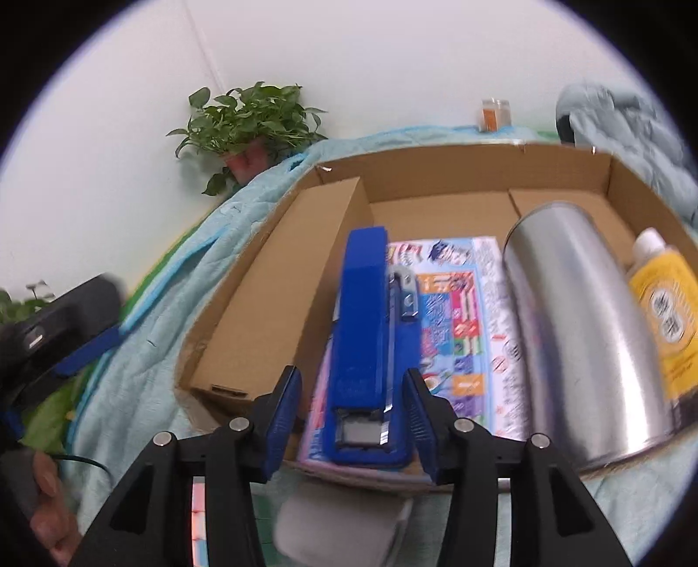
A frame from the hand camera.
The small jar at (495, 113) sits 21.3in from the camera.
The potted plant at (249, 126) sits 22.6in from the camera.
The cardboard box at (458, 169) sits 12.5in from the camera.
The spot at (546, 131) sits 22.0in from the camera.
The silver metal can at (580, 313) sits 4.0in from the camera.
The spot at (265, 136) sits 26.7in from the camera.
